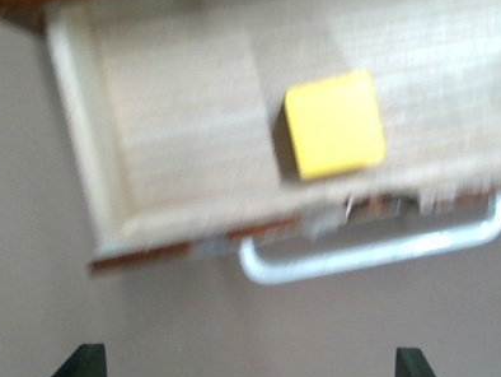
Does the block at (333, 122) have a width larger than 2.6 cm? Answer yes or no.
yes

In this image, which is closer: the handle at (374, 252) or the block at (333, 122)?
the block

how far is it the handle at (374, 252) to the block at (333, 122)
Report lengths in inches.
4.4 in

